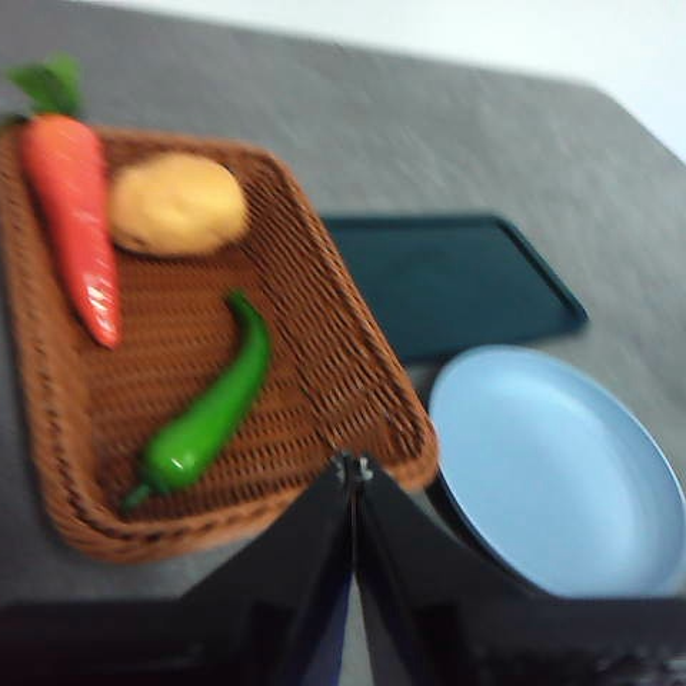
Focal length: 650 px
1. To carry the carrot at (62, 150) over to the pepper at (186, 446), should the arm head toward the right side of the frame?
yes
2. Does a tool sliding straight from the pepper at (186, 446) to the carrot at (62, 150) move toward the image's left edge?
yes
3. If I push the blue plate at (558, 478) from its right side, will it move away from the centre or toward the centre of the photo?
toward the centre
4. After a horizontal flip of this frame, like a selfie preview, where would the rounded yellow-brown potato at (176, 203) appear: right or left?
right
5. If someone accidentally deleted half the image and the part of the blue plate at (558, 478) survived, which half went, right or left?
left
